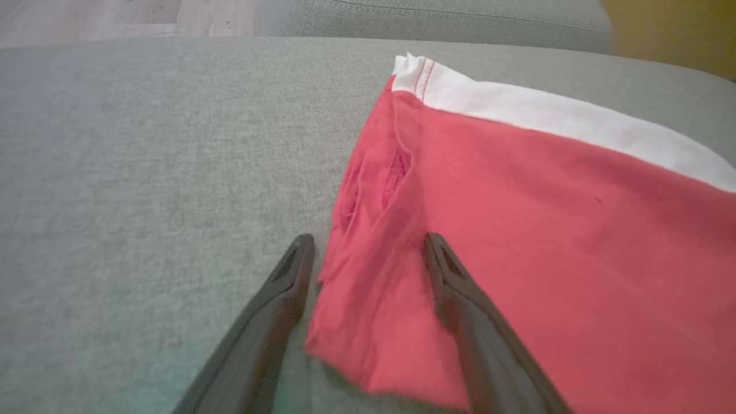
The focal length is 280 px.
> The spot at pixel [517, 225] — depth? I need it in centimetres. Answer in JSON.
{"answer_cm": 11.6}
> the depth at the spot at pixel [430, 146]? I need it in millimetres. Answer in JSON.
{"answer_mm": 136}
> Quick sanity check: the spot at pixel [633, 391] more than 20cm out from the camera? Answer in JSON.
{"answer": false}
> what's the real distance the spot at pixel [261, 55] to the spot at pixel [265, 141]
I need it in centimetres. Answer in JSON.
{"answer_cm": 8.4}
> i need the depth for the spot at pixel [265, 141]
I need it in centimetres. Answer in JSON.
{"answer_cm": 13.3}
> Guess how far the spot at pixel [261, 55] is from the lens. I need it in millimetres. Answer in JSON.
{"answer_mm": 178}
